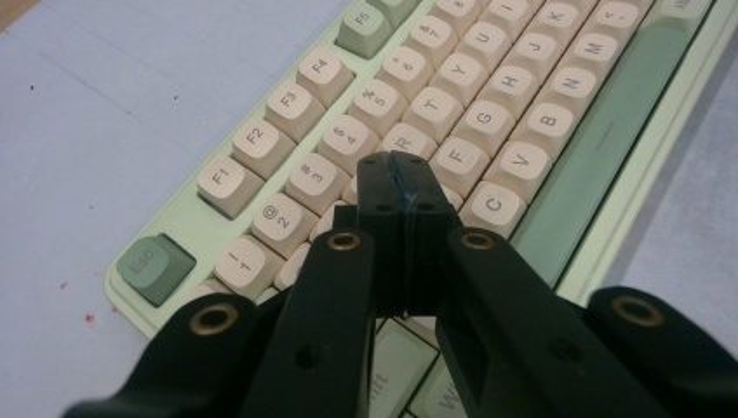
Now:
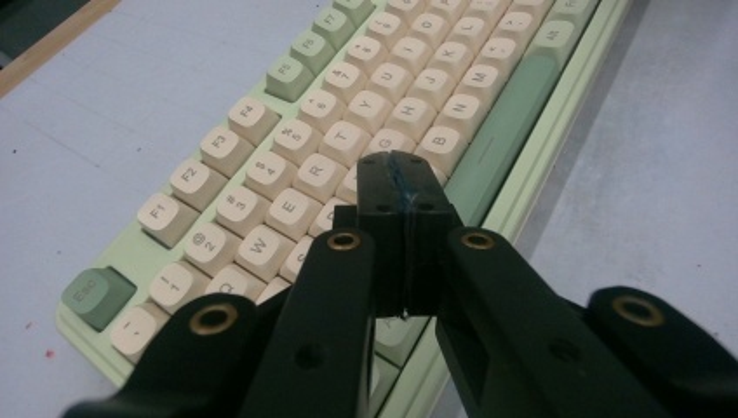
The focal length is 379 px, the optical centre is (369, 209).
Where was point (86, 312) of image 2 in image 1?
[143, 286]
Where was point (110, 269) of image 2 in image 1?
[165, 237]
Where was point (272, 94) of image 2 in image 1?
[342, 47]
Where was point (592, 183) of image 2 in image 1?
[704, 181]
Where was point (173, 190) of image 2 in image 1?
[233, 151]
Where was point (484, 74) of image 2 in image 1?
[600, 44]
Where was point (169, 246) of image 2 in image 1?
[231, 216]
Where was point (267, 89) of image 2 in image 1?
[337, 41]
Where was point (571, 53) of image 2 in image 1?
[698, 28]
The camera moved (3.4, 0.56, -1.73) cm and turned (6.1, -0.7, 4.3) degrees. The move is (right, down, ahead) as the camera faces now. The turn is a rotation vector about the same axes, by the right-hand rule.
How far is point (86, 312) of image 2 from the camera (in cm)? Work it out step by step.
Match in image 1: (143, 286)
Lens distortion: small
Corrected for the turn = (143, 286) rotated by (-6.1, 0.7, -4.3) degrees = (151, 346)
Shift in x = 151 - 86 = 65 px
Pixels from centre = 151 - 369 = -218 px
Depth = (focal length × move right - pixels from centre × move ahead) / shift = (379 × 3.4 - (-218) × (-1.73)) / 65 = (1288.6 - 377.14) / 65 = 911.46 / 65 = 14.0 cm
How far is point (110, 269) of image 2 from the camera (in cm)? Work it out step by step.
Match in image 1: (165, 237)
Lens distortion: small
Corrected for the turn = (165, 237) rotated by (-6.1, 0.7, -4.3) degrees = (172, 293)
Shift in x = 172 - 110 = 62 px
Pixels from centre = 172 - 369 = -197 px
Depth = (focal length × move right - pixels from centre × move ahead) / shift = (379 × 3.4 - (-197) × (-1.73)) / 62 = (1288.6 - 340.81) / 62 = 947.79 / 62 = 15.3 cm
